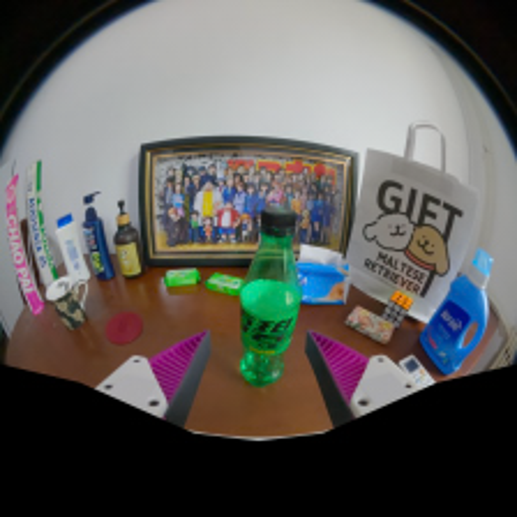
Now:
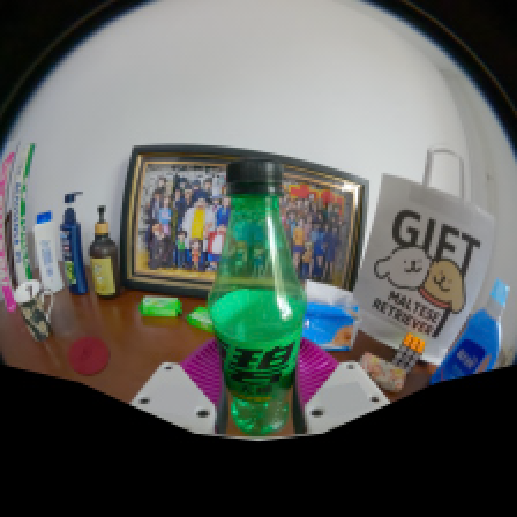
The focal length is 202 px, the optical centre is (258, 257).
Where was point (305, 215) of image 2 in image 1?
[301, 188]
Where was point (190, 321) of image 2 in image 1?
[208, 286]
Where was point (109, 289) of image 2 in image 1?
[135, 269]
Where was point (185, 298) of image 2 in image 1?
[203, 268]
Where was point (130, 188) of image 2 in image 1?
[143, 180]
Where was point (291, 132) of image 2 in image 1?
[283, 114]
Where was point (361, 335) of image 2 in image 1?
[353, 290]
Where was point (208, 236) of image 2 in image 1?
[218, 213]
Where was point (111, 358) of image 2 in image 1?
[146, 326]
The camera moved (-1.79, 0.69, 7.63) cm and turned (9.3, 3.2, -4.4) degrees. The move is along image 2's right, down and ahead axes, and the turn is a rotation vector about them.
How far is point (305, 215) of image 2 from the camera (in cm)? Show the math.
In image 1: (301, 188)
Lens distortion: small
Corrected for the turn = (301, 188) rotated by (-9.3, -3.2, 4.4) degrees = (292, 226)
Parallax in x = 292 − 305 = -13 px
Pixels from centre = 292 − 258 = 34 px
Depth = (focal length × move right − pixels from centre × move ahead) / parallax = (202 × (-1.79) − 34 × 7.63) / (-13) = (-361.58 − 259.42) / (-13) = -621 / (-13) = 47.8 cm
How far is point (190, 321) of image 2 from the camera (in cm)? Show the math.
In image 1: (208, 286)
Lens distortion: too large to triangulate
Depth ≈ 35.9 cm
